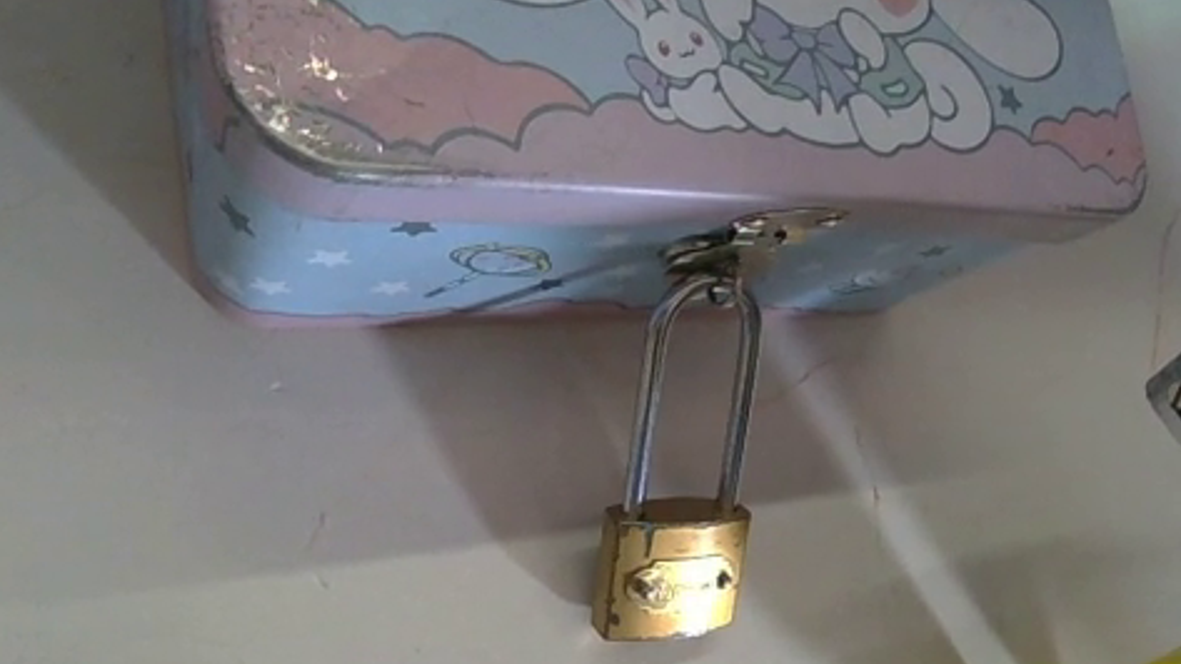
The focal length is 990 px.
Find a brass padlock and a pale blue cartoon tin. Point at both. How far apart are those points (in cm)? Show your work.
Brass padlock: at (667, 572), depth: about 19.2 cm
Pale blue cartoon tin: at (480, 73), depth: about 12.8 cm
Gap in the image plane: about 7.8 cm
Depth gap = 19.2 - 12.8 = 6.4 cm
Straight-line distance = sqrt(gap in the image plane^2 + depth gap^2) = sqrt(7.8^2 + 6.4^2) = 10.1 cm
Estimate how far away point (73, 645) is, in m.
0.156
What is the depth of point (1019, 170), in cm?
17.9
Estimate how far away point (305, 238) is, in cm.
14.1
